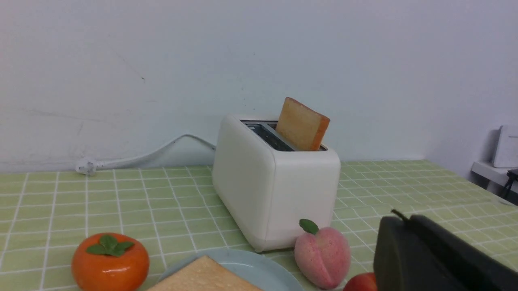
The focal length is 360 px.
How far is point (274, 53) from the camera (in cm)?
79.4
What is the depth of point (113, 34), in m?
0.660
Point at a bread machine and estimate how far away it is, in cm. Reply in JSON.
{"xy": [279, 186], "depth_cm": 49.9}
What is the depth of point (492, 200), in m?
0.984
